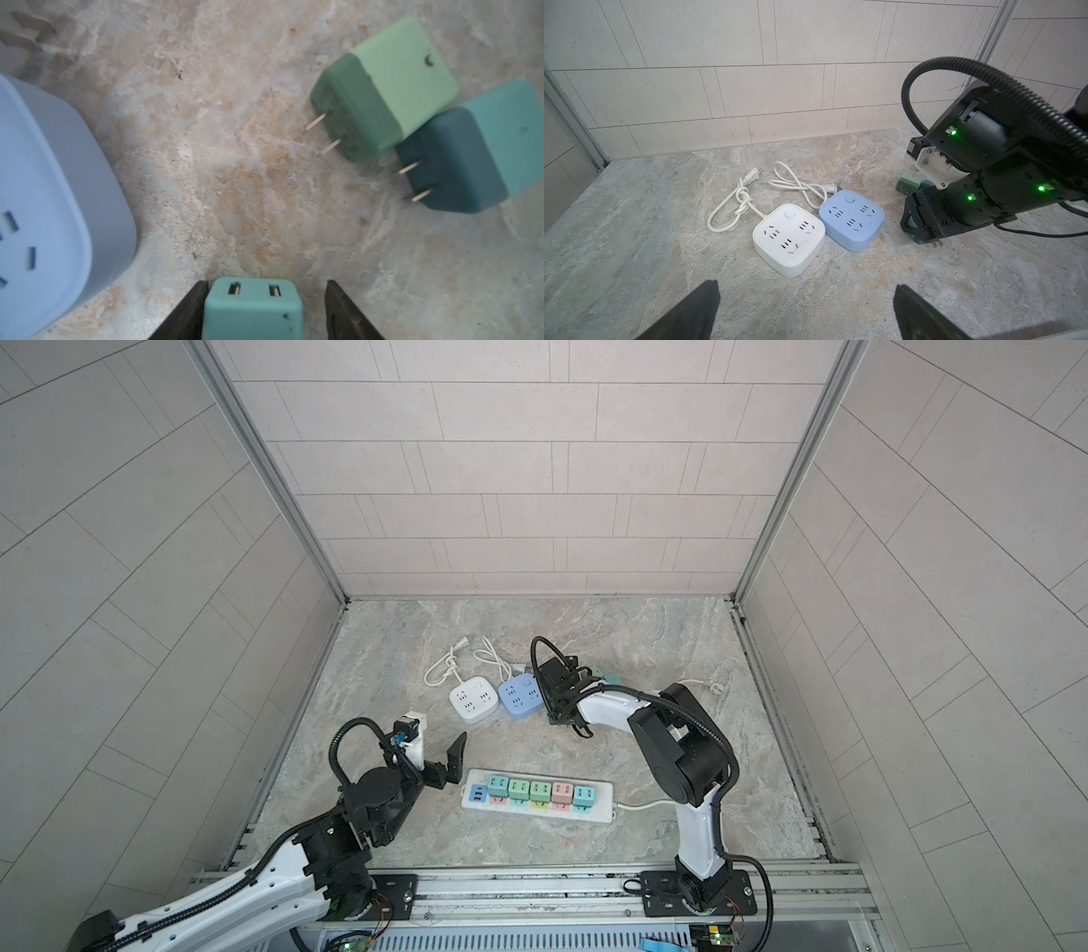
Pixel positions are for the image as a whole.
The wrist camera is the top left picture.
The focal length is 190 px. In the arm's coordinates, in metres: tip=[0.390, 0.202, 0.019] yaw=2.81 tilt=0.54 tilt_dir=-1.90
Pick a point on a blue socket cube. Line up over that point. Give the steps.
Blue socket cube: pixel (44, 206)
Spot straight below the gripper: (259, 292)
Offset right in the picture ~ -0.077 m
Offset up in the picture ~ 0.041 m
Picture right, in the arm's axes = (cos(yaw), sin(yaw)) = (cos(2.81), sin(2.81)) = (-0.946, 0.326)
Picture up, in the arm's axes = (-sin(yaw), cos(yaw)) = (-0.326, -0.946)
Move = offset right * picture right + offset up * picture up = -0.077 * (-0.946, 0.326) + 0.041 * (-0.326, -0.946) = (0.059, -0.064) m
Target = tip + move = (0.390, 0.202) + (0.059, -0.064) = (0.449, 0.138) m
Length of the move = sqrt(0.059**2 + (-0.064)**2) = 0.087 m
Lined up already (within 0.02 m)? 0.087 >= 0.02, so no
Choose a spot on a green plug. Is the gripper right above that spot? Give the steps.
Green plug: pixel (391, 87)
Spot straight below the gripper: (259, 292)
Offset right in the picture ~ 0.053 m
Offset up in the picture ~ 0.084 m
Picture right, in the arm's axes = (cos(yaw), sin(yaw)) = (cos(2.81), sin(2.81)) = (-0.946, 0.326)
Picture up, in the arm's axes = (-sin(yaw), cos(yaw)) = (-0.326, -0.946)
Move = offset right * picture right + offset up * picture up = 0.053 * (-0.946, 0.326) + 0.084 * (-0.326, -0.946) = (-0.078, -0.062) m
Target = tip + move = (0.390, 0.202) + (-0.078, -0.062) = (0.312, 0.140) m
Length of the move = sqrt((-0.078)**2 + (-0.062)**2) = 0.100 m
Lined up (within 0.02 m)? 0.100 >= 0.02, so no
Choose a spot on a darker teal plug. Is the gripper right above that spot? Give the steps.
Darker teal plug: pixel (482, 148)
Spot straight below the gripper: (259, 292)
Offset right in the picture ~ 0.089 m
Offset up in the picture ~ 0.062 m
Picture right, in the arm's axes = (cos(yaw), sin(yaw)) = (cos(2.81), sin(2.81)) = (-0.946, 0.326)
Picture up, in the arm's axes = (-sin(yaw), cos(yaw)) = (-0.326, -0.946)
Move = offset right * picture right + offset up * picture up = 0.089 * (-0.946, 0.326) + 0.062 * (-0.326, -0.946) = (-0.104, -0.030) m
Target = tip + move = (0.390, 0.202) + (-0.104, -0.030) = (0.286, 0.172) m
Length of the move = sqrt((-0.104)**2 + (-0.030)**2) = 0.108 m
Lined up (within 0.02 m)? 0.108 >= 0.02, so no
